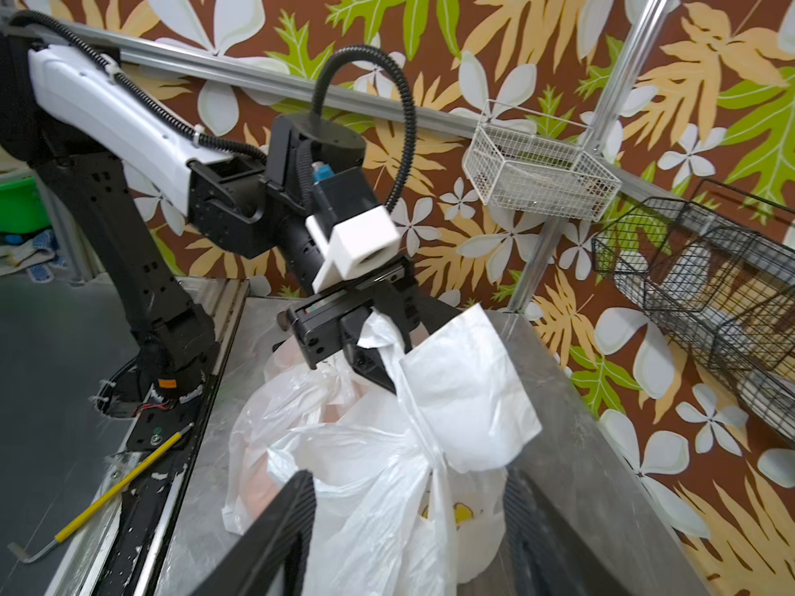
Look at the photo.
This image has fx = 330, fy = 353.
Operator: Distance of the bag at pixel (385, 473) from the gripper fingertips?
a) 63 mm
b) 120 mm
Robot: b
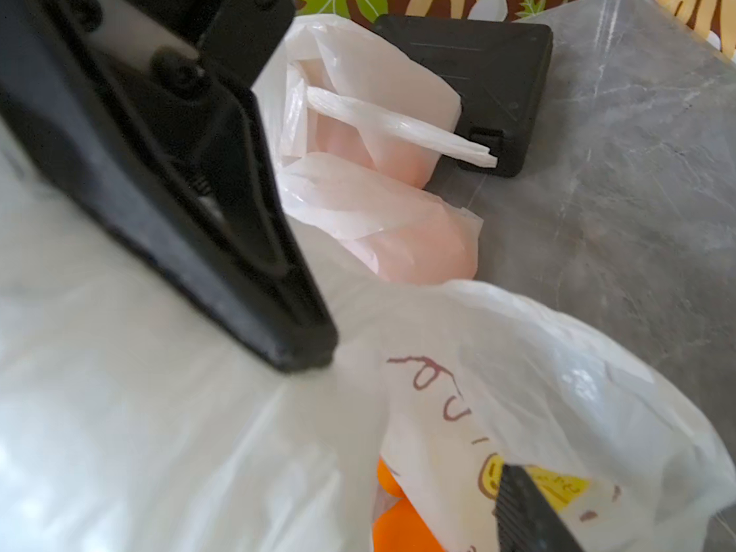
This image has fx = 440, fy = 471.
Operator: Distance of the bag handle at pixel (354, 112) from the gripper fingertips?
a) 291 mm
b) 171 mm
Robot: a
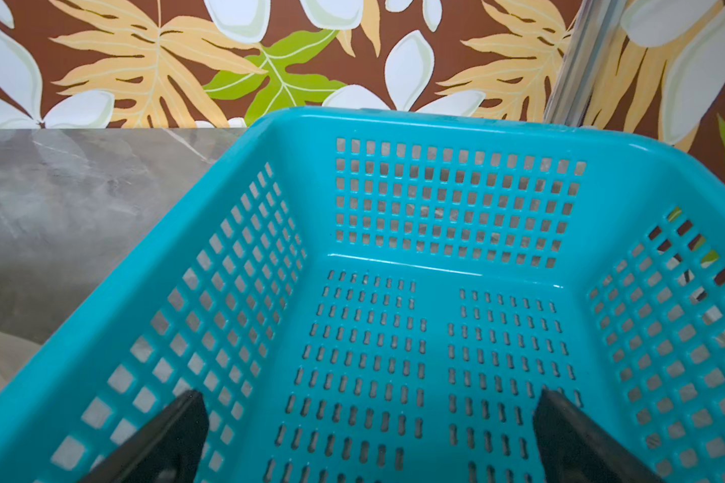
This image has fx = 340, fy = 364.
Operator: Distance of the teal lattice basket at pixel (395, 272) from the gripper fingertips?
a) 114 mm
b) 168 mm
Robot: b
